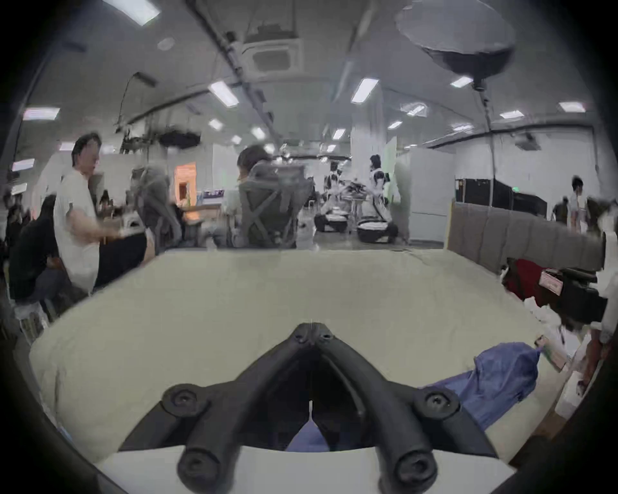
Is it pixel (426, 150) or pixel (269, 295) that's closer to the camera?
pixel (269, 295)
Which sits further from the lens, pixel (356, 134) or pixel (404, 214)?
pixel (356, 134)
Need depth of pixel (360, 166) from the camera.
18.0 feet
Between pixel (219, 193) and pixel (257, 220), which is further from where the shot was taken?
pixel (219, 193)
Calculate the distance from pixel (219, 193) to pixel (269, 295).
6.1 feet
